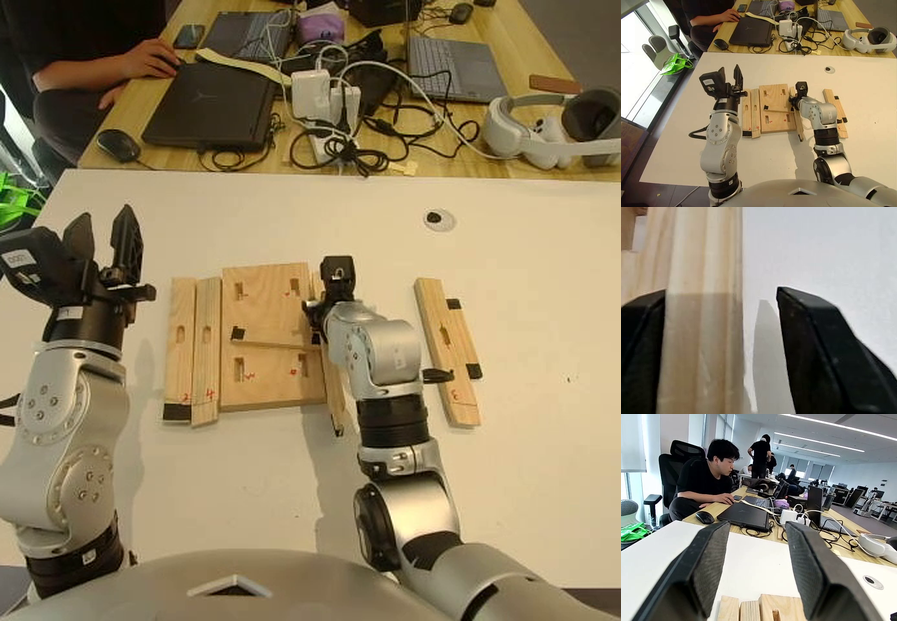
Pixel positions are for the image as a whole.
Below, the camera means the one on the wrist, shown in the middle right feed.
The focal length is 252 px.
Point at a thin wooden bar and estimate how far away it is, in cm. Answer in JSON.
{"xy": [704, 222], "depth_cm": 9.1}
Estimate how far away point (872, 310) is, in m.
0.113
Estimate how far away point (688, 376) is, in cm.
7.2
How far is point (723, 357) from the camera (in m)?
0.072
